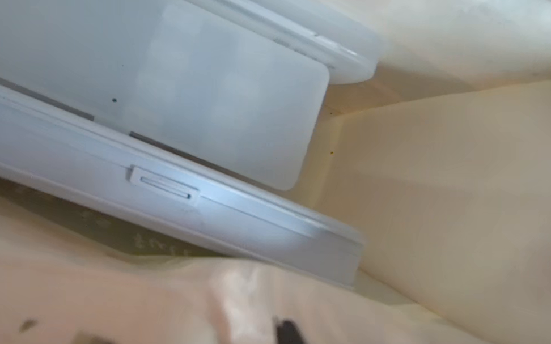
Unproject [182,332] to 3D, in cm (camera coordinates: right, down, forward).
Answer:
(-1.9, 2.9, 7.7)

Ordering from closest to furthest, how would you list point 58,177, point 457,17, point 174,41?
point 58,177 < point 457,17 < point 174,41

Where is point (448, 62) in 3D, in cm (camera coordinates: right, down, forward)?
(8.2, -5.0, 19.5)

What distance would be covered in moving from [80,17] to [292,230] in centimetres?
13.3

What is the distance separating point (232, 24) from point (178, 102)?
4.7cm

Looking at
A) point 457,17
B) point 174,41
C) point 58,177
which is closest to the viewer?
point 58,177

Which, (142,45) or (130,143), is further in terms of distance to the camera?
(142,45)

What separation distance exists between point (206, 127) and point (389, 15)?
96 mm

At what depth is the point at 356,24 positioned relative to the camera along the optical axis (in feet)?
0.602

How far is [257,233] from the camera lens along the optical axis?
6.22 inches

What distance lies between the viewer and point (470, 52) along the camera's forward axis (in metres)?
0.179

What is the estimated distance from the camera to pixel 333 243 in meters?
0.171

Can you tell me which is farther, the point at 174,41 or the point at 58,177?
the point at 174,41

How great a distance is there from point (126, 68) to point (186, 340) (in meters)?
0.135

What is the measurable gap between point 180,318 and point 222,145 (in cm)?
12.0

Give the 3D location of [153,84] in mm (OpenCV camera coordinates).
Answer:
(-60, -40, 177)

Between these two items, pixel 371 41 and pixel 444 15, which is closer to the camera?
pixel 444 15

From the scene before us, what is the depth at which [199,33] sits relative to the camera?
182mm

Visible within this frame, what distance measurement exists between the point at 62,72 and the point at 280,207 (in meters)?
0.115

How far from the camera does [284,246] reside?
163mm

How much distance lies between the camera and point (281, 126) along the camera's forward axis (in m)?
0.204

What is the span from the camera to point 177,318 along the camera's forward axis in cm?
8.1

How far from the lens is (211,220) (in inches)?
5.88
